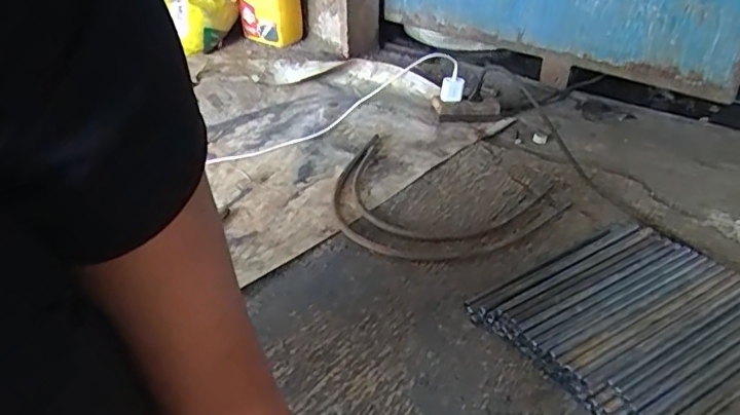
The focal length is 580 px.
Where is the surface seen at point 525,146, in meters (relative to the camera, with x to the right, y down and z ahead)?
(0.321, -0.126, 1.198)

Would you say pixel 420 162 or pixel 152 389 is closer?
pixel 152 389

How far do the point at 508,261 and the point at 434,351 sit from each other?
199mm

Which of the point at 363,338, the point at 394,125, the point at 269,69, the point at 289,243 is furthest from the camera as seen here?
the point at 269,69

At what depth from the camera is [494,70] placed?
1.414 m

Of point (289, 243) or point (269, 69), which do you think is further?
point (269, 69)

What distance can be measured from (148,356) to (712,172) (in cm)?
108.2

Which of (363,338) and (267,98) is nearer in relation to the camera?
(363,338)

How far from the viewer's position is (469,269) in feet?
2.784

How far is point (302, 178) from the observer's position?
1.097 m

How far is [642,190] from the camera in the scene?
1020 mm

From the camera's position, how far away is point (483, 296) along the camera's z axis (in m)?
0.770

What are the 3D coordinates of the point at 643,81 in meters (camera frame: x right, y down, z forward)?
(0.584, -0.269, 1.241)

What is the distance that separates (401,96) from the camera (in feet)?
4.640

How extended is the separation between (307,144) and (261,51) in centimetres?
62.1

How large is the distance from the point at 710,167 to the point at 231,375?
1.061 m

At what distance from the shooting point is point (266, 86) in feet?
4.660

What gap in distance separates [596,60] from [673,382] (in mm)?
874

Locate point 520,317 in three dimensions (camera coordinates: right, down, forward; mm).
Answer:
(182, 134, 704)

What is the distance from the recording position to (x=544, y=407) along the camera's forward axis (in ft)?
2.122

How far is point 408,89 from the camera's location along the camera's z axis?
1.448 meters

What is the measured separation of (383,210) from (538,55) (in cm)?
73.5

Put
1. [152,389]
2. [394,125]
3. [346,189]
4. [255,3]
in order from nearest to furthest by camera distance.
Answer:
[152,389] → [346,189] → [394,125] → [255,3]
